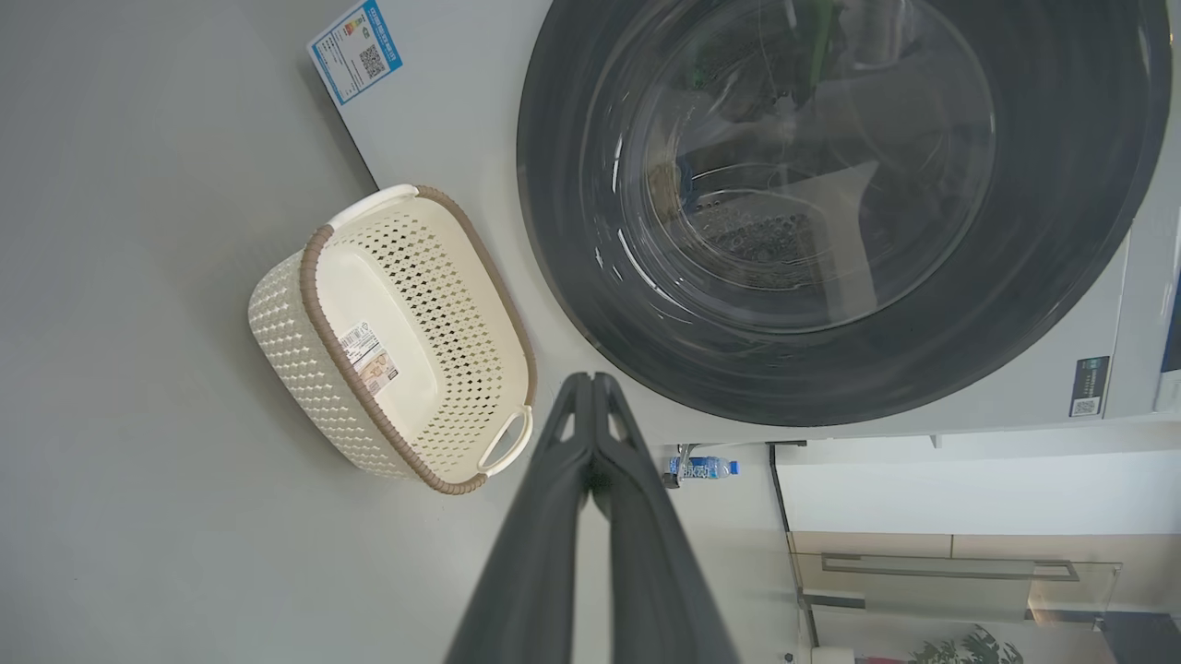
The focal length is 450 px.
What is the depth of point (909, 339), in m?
0.385
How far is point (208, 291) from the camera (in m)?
0.397
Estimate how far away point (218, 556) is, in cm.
36.6
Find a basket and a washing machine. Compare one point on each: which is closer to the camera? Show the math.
Basket: at (387, 330), depth: about 55.5 cm
Washing machine: at (822, 201), depth: about 41.0 cm
Comparison: 41.0 < 55.5
Closer: washing machine
